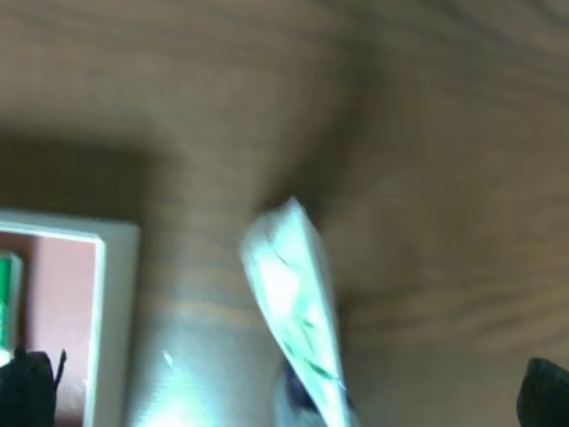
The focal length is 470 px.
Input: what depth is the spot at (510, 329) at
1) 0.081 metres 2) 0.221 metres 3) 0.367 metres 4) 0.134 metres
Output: 3) 0.367 metres
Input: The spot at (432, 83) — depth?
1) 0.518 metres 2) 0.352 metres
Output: 2) 0.352 metres
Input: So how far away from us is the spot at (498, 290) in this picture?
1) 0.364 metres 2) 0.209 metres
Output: 1) 0.364 metres
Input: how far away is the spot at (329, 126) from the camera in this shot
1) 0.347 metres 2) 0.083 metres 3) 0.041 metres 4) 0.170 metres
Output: 1) 0.347 metres
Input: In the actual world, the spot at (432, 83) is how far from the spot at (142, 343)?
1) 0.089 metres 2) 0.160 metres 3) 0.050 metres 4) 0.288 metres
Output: 4) 0.288 metres
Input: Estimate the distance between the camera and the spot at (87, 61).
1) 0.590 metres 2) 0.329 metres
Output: 2) 0.329 metres
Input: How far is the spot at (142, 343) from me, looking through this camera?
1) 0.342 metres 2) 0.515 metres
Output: 1) 0.342 metres
